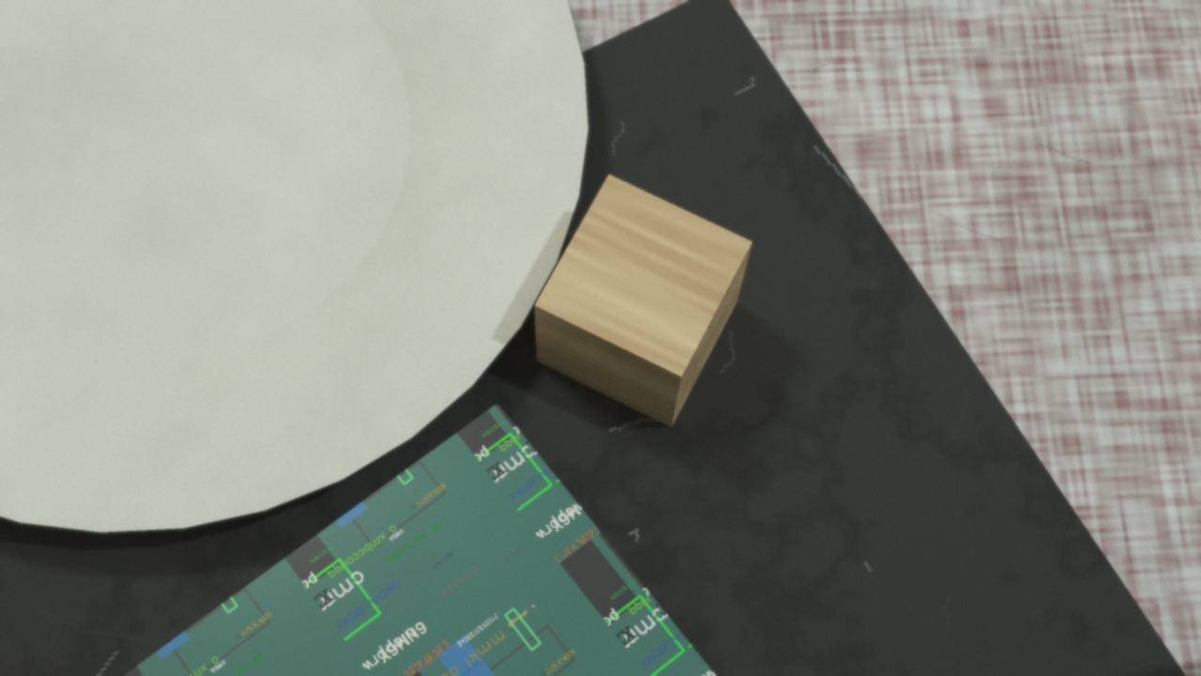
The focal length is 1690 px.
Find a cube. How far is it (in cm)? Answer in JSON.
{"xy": [639, 299], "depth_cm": 43.8}
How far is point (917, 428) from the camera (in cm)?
47.1
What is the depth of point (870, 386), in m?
0.475
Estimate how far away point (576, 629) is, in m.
0.429
